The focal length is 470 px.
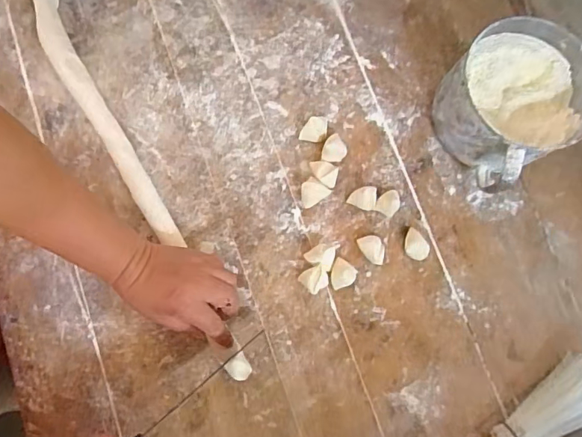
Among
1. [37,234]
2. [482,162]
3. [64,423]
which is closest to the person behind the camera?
[37,234]

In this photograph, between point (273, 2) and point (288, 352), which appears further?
point (273, 2)

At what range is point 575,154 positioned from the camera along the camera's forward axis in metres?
0.589

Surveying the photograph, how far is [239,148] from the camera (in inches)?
21.60

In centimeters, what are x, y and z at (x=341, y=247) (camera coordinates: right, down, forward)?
(5.5, 3.2, 53.6)

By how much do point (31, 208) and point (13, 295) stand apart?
19.5 centimetres

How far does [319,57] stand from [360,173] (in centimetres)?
15.3

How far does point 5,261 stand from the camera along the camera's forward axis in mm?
499

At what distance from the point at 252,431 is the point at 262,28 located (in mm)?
464

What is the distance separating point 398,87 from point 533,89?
0.145 metres

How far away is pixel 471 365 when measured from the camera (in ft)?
1.737

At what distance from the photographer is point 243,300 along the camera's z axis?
0.519 m

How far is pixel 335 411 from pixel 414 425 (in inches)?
3.26

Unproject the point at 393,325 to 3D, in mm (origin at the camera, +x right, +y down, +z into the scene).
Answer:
(111, 116, 526)

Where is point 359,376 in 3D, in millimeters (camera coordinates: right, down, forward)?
(74, 170, 518)

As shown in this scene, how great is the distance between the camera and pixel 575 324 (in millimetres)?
550

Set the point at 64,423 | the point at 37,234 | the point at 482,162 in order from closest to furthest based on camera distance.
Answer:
1. the point at 37,234
2. the point at 64,423
3. the point at 482,162

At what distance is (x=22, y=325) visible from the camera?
1.608 feet

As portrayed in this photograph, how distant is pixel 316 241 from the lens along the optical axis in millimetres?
540

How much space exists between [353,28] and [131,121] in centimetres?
29.4

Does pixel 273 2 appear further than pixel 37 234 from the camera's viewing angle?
Yes

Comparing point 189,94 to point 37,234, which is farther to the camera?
point 189,94

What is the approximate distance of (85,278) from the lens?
50.6cm
